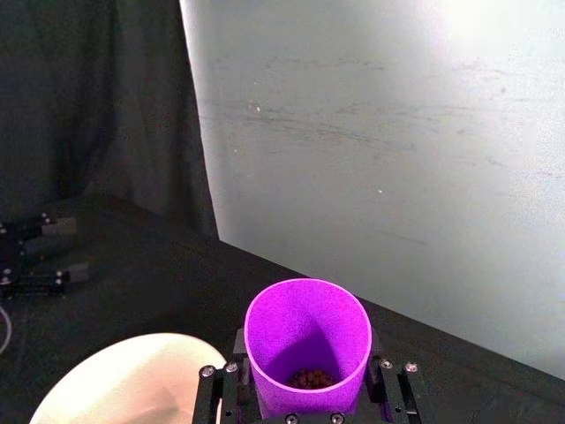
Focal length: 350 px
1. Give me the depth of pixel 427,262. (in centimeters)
Approximately 70.4 cm.
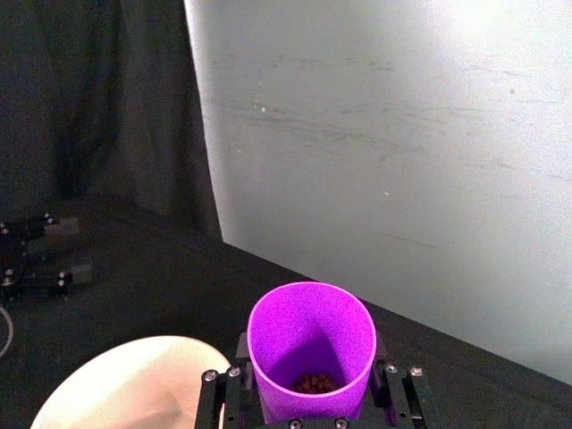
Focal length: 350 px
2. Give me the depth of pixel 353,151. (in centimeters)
Approximately 72.6 cm.
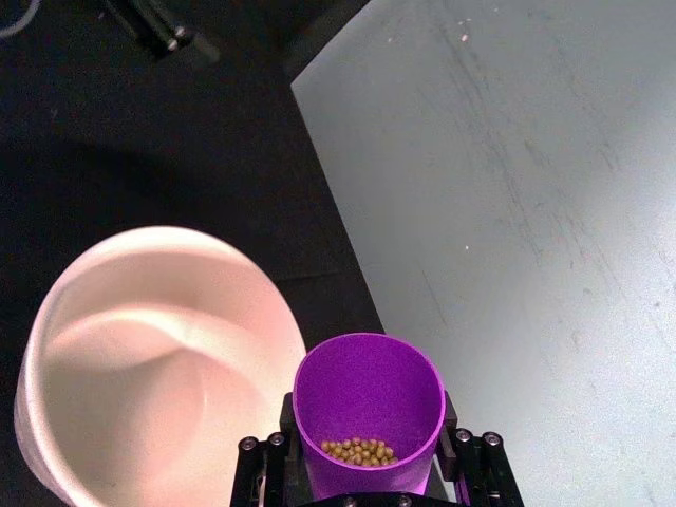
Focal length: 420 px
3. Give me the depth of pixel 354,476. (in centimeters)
Approximately 12.7 cm.
